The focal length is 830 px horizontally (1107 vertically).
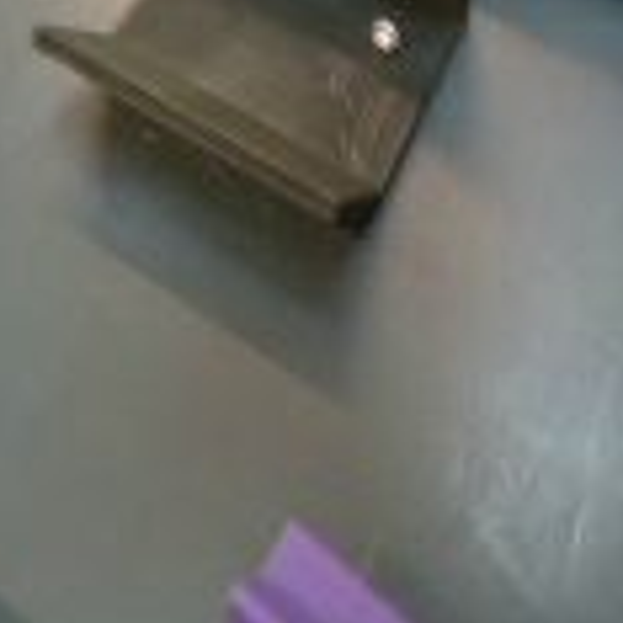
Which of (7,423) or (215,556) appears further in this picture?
(7,423)

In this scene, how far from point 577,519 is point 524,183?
0.308ft

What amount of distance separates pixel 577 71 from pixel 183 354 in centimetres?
16.8

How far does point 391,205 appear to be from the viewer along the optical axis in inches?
11.79

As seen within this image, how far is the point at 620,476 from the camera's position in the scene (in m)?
0.256

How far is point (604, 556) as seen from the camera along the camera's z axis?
249mm

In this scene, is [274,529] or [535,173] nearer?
[274,529]

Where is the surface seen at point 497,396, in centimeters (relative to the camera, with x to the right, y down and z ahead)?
(6.1, 2.1, 27.0)

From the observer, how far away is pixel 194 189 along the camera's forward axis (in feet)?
1.019

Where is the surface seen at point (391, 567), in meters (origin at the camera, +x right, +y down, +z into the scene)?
(0.025, 0.057, 0.256)

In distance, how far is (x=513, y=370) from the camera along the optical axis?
0.894ft

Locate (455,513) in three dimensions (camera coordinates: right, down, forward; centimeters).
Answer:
(4.5, 4.7, 25.9)

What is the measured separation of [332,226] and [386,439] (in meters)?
0.063

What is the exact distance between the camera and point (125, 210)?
31.0 cm

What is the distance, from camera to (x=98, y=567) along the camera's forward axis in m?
0.267

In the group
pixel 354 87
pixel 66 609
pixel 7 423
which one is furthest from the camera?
pixel 354 87

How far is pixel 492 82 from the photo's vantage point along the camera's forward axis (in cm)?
31.3

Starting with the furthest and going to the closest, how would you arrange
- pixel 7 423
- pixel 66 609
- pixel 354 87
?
pixel 354 87, pixel 7 423, pixel 66 609

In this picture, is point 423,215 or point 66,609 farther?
point 423,215

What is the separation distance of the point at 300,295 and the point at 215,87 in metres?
0.072

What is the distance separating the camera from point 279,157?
0.277 m

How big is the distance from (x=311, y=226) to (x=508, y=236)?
2.77 inches

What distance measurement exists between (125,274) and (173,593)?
0.086m
